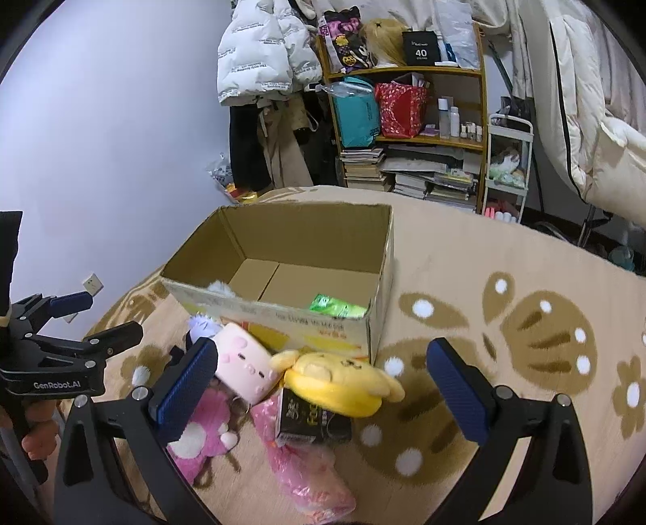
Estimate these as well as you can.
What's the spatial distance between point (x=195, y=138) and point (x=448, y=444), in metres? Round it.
Looks like 1.44 metres.
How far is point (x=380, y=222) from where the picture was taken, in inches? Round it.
11 inches, roughly.
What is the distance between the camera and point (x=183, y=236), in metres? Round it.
I'd say 1.19 metres.
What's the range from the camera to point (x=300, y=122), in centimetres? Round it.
Maybe 106 centimetres.
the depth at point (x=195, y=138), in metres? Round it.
That's 1.05 metres.
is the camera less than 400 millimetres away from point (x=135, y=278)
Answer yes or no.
no
